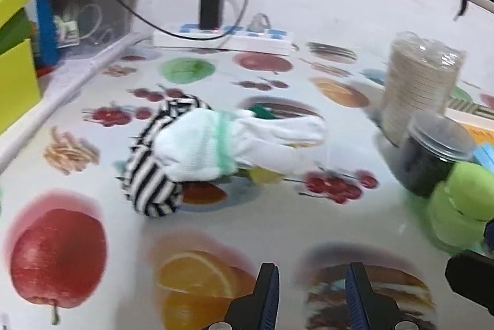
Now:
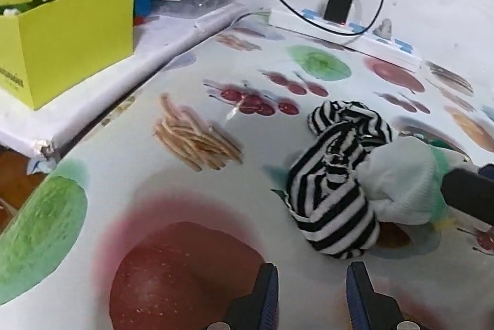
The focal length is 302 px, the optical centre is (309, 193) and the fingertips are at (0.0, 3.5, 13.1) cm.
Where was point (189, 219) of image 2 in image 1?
[58, 207]
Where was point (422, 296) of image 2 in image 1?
[236, 241]
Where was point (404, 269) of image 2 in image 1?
[215, 219]
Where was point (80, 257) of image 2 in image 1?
out of view
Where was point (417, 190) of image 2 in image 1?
[196, 150]
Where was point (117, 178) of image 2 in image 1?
[19, 190]
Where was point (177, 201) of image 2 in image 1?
[52, 197]
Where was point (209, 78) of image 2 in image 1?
[87, 106]
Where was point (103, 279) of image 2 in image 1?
[7, 252]
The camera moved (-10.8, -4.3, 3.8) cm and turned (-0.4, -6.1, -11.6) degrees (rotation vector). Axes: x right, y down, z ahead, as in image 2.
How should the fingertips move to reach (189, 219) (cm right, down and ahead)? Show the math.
Same point in image 1: (58, 207)
Lens distortion: too large to triangulate
Estimated depth ~ 15.7 cm
Right of the camera ~ -6.7 cm
Down from the camera ~ 1.4 cm
From the fingertips = (right, down, depth) - fingertips = (-6.7, 1.4, 15.7) - (0.0, 3.5, 13.1) = (-6.7, -2.1, 2.6) cm
Is that point where the fingertips would close? no
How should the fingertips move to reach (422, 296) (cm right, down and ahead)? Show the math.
Same point in image 1: (236, 241)
Lens distortion: too large to triangulate
Estimated depth ~ 16.8 cm
Right of the camera ~ 6.9 cm
Down from the camera ~ 6.3 cm
From the fingertips = (right, down, depth) - fingertips = (6.9, 6.3, 16.8) - (0.0, 3.5, 13.1) = (6.9, 2.8, 3.7) cm
Is that point where the fingertips would close? no
